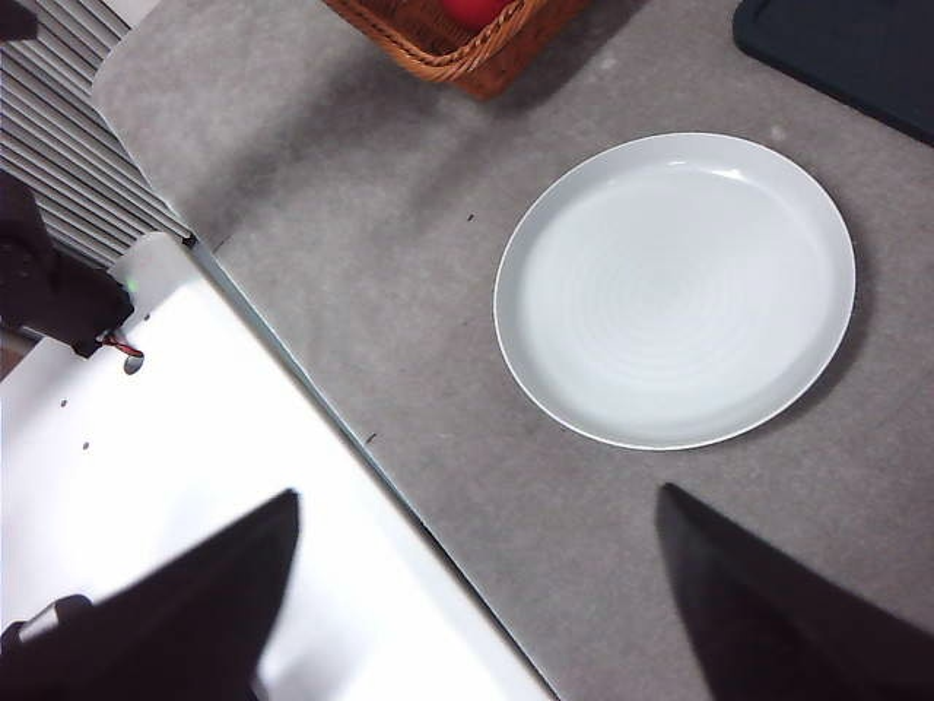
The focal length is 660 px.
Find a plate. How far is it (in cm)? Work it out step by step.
Pixel: (676, 284)
Endpoints: (495, 291), (854, 291)
Size in the image = 854 - 495 = 359 px
True size: about 18.5 cm
Depth = focal length * true size / size in the image = 660 * 18.5 / 359 = 34.0 cm
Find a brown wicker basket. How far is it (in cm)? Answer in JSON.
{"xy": [432, 62], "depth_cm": 41.1}
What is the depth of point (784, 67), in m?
0.384
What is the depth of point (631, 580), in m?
0.322
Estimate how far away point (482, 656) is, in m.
0.336
